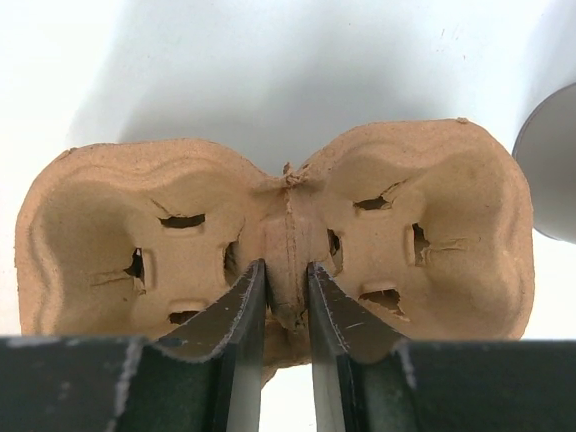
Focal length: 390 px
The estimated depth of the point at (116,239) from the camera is 17.9 cm.
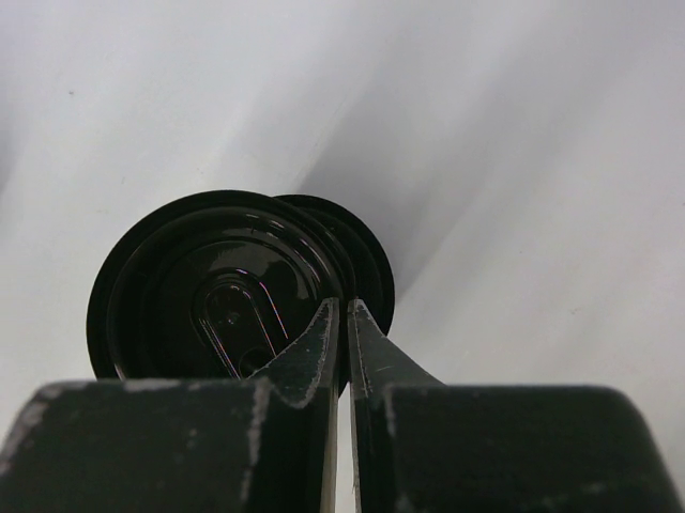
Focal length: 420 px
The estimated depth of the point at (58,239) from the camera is 28.7 cm.
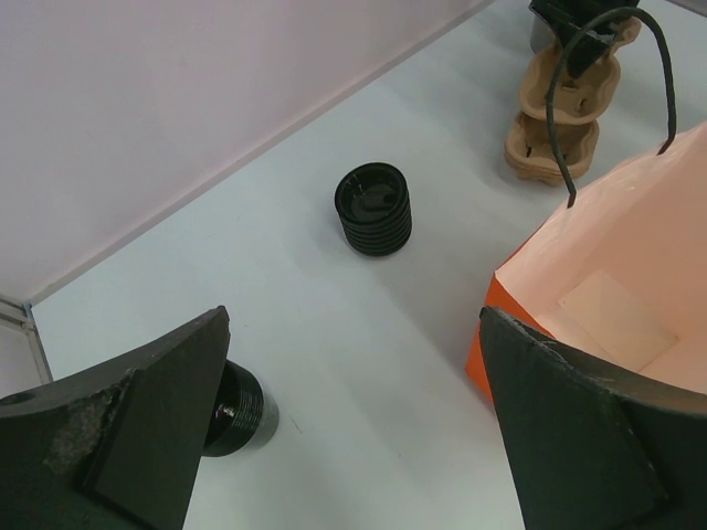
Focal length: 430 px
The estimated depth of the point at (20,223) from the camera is 56.7 cm.
